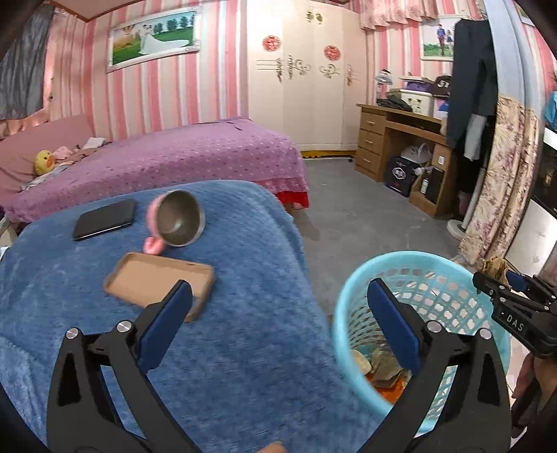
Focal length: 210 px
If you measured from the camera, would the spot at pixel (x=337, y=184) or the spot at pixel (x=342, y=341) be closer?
The closer one is the spot at pixel (x=342, y=341).

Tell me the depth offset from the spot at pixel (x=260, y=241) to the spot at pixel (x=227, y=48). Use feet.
The spot at pixel (x=227, y=48) is 5.9 feet farther back.

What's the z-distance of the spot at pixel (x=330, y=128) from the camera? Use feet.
Approximately 8.2 feet.

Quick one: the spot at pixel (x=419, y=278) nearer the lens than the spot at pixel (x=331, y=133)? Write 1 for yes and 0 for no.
1

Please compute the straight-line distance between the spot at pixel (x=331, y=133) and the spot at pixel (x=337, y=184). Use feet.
Around 3.4 feet.

